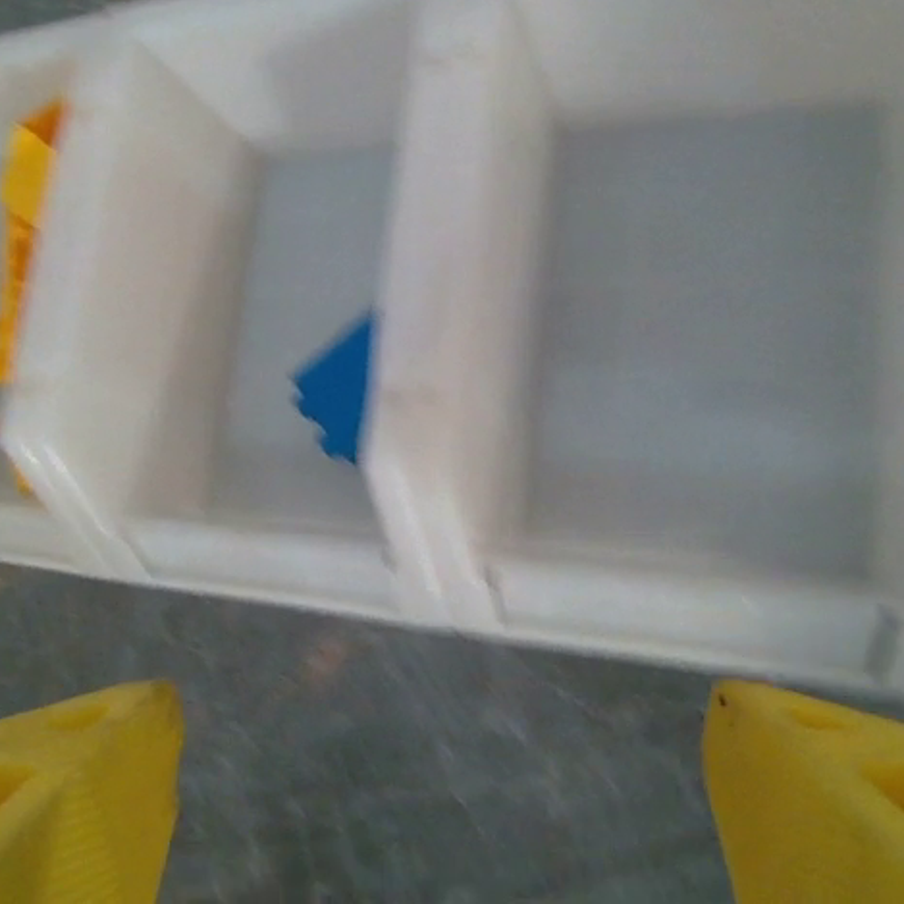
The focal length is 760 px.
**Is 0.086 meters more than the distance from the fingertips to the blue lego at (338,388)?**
Nope.

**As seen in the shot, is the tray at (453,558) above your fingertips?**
Yep.

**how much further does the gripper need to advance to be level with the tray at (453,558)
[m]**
0.089 meters.

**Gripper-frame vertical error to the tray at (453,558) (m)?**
Down 0.038 meters.

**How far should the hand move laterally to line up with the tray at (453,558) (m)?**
Right 0.003 meters.

